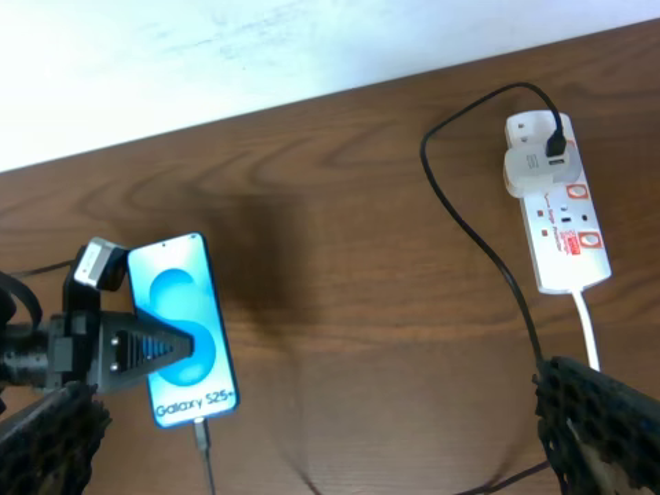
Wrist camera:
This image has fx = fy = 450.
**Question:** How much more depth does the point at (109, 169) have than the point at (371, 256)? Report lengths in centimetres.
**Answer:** 15.0 cm

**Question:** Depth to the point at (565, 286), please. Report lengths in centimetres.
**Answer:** 45.1 cm

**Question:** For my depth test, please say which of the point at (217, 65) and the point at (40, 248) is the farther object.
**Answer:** the point at (40, 248)

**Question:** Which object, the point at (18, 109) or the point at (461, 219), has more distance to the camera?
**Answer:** the point at (18, 109)

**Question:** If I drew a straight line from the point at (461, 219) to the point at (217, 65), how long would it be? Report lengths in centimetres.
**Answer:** 35.7 cm

